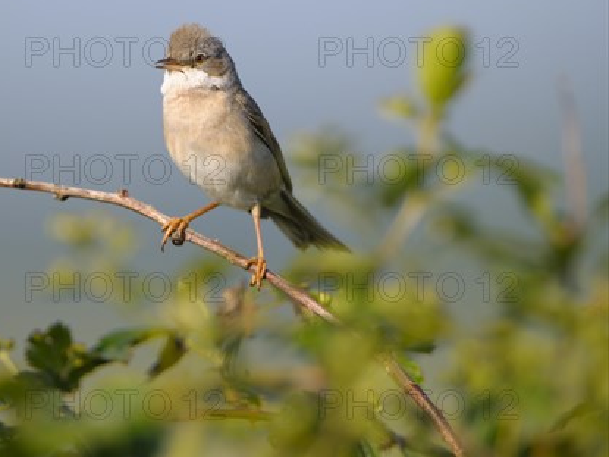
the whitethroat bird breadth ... 40 mm
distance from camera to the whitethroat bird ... 618 mm
